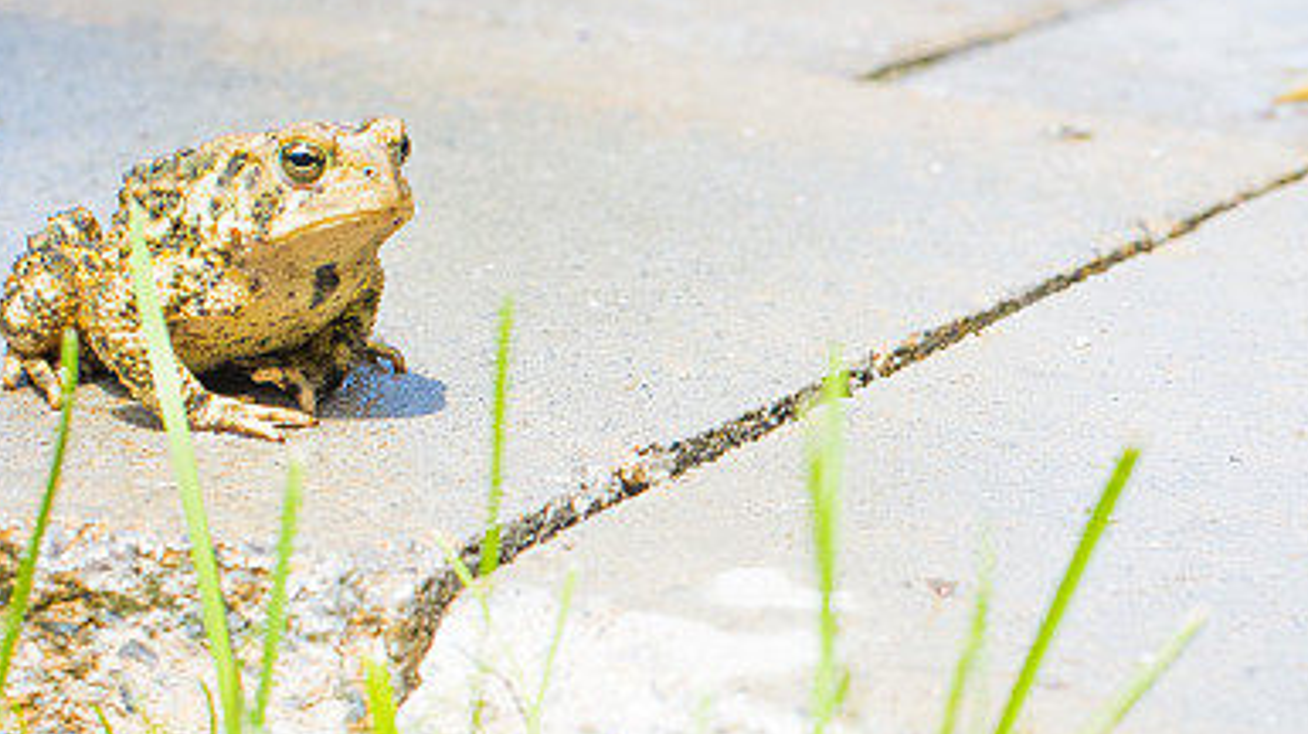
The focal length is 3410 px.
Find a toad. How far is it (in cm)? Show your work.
Location: (225, 273)
Endpoints: (5, 348), (409, 208)
Size in pixels = √((409 - 5)² + (348 - 208)²) = 428 px
True size ≈ 7.3 cm
Distance = focal length × true size / size in pixels = 3410 × 7.3 / 428 = 58.2 cm
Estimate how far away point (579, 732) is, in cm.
51.2
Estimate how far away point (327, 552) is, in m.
0.535
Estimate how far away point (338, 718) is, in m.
0.531
